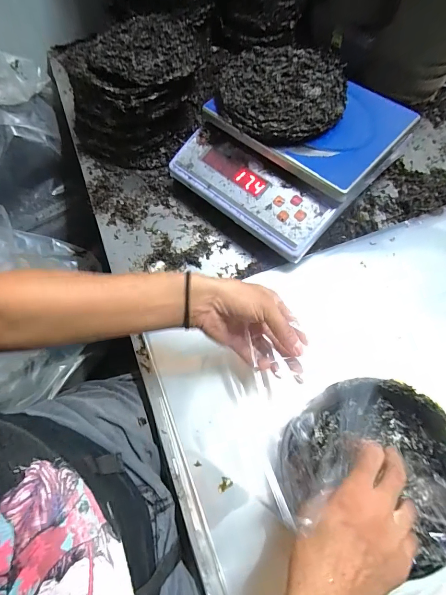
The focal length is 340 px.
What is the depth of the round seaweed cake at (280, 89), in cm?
52.0
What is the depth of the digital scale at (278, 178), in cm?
54.0
